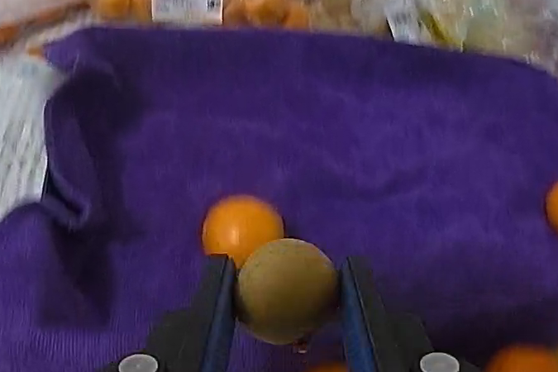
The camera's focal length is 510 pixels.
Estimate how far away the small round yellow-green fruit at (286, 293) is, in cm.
11.7
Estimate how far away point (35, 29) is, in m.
0.341
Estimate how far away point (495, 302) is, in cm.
18.7
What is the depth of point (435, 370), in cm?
7.4
